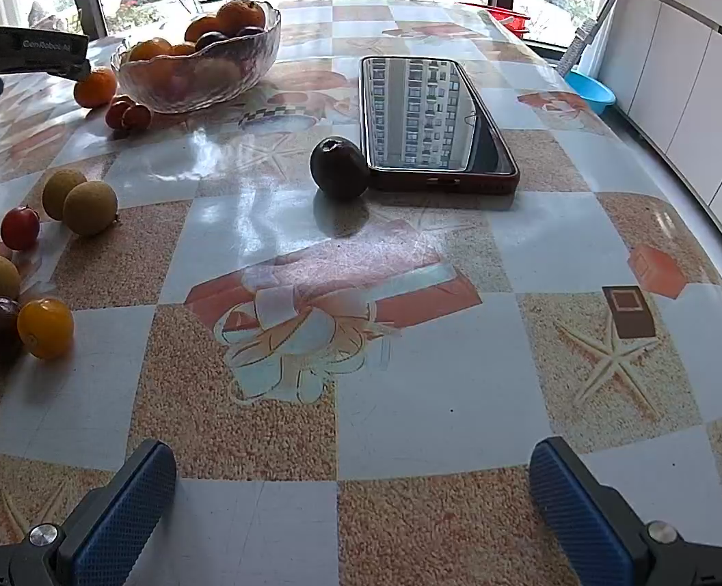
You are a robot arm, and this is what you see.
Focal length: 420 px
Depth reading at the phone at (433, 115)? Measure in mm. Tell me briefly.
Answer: That's 215 mm.
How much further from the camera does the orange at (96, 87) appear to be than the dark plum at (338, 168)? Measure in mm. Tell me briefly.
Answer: My estimate is 89 mm.
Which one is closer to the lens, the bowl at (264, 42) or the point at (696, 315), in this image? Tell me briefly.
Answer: The point at (696, 315) is closer to the camera.
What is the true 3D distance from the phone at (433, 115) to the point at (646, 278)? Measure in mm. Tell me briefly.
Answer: My estimate is 138 mm.
